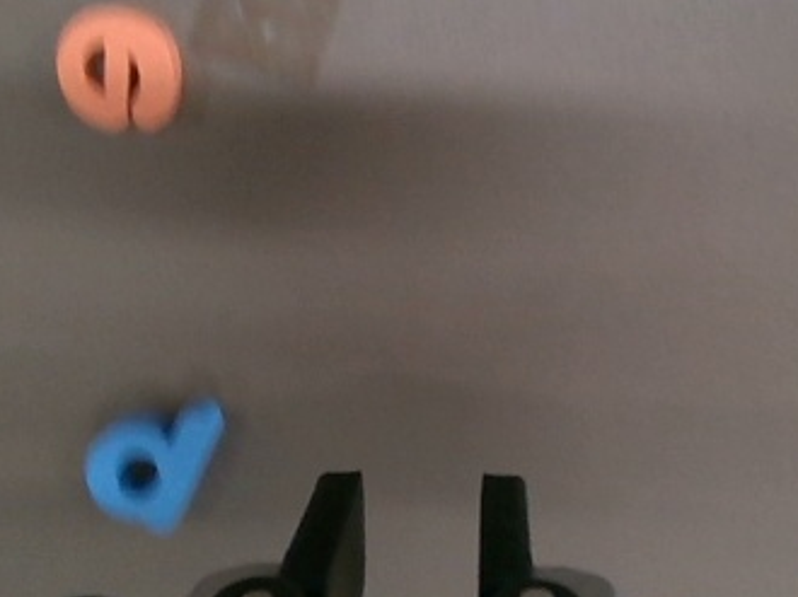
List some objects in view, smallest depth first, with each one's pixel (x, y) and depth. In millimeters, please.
orange letter: [119, 66]; 207 mm
blue letter: [143, 470]; 232 mm

